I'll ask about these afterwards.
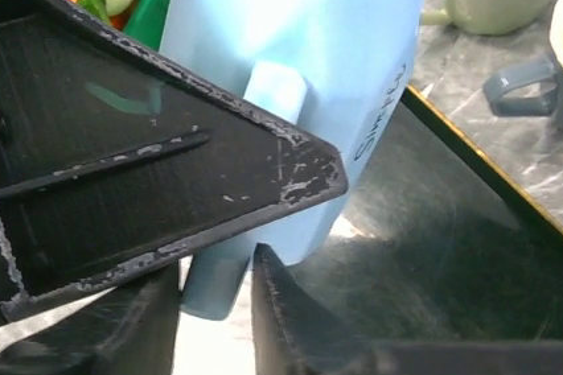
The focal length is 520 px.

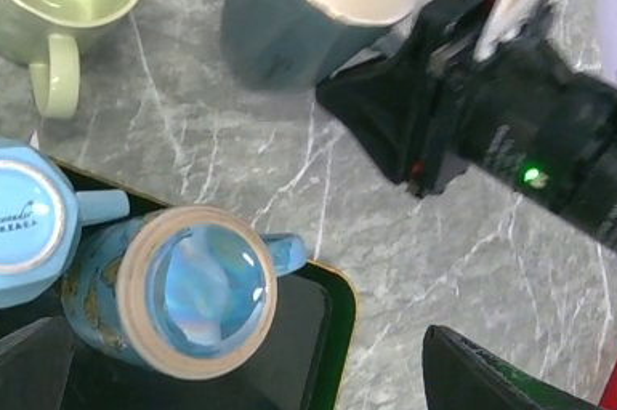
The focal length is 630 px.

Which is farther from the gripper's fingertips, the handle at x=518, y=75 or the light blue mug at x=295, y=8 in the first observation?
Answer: The handle.
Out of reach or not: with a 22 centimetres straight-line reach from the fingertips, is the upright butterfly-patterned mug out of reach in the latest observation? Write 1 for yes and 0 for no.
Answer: 0
